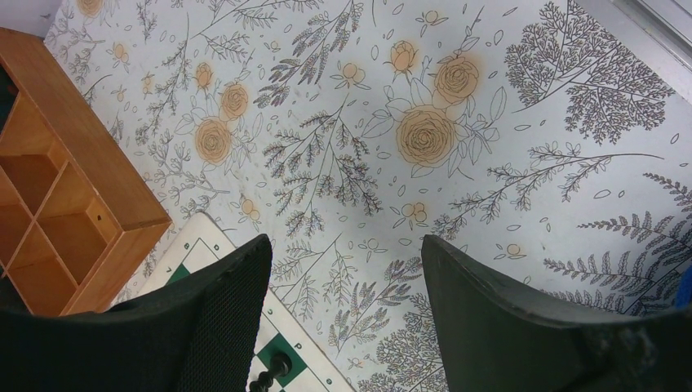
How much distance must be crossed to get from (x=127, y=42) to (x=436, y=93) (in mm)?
293

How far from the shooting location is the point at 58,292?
38.2cm

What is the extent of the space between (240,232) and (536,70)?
25.0 centimetres

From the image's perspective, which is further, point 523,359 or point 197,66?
point 197,66

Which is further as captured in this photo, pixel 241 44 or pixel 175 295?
pixel 241 44

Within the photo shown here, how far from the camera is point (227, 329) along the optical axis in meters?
0.095

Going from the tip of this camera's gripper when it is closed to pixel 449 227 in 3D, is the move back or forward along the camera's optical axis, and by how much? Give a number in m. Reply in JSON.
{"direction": "forward", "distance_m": 0.088}

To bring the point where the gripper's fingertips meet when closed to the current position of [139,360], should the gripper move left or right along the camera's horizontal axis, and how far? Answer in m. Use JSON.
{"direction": "left", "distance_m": 0.033}

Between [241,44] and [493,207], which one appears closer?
[493,207]

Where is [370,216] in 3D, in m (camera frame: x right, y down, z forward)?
(0.015, 0.012, 0.258)

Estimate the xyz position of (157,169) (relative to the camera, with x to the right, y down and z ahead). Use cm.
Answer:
(-18.2, -2.9, 33.2)

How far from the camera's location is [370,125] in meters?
0.249

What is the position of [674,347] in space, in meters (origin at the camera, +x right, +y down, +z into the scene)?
(0.035, 0.016, 0.038)

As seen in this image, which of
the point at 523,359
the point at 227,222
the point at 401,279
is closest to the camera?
the point at 523,359

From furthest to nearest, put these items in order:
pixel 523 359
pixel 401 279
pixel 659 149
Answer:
pixel 401 279 → pixel 659 149 → pixel 523 359

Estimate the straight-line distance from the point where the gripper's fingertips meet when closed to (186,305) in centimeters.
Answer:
8.2

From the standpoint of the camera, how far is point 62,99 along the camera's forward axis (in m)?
0.338

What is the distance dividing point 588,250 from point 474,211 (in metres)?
0.069

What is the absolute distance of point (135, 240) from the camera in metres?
0.313

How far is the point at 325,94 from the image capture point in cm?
26.0

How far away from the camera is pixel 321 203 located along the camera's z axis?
27.1 cm

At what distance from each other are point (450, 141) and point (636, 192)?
107 millimetres

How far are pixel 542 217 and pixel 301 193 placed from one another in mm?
168

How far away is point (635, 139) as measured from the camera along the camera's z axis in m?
0.194

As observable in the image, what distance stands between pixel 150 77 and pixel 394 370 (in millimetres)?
330

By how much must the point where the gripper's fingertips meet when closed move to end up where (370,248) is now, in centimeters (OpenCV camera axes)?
(1.6, 1.8, 11.2)

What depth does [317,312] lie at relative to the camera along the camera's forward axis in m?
0.285
